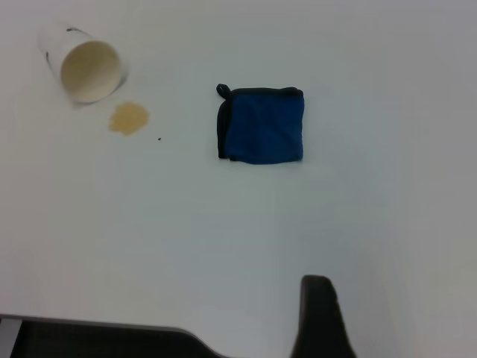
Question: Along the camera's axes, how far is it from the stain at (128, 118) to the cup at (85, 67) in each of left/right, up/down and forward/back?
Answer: Left by 5.9cm, then up by 6.9cm, then forward by 0.5cm.

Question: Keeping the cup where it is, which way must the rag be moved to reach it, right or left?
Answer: Left.

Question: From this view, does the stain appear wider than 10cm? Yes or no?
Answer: No.

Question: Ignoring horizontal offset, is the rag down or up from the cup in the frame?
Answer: Down.

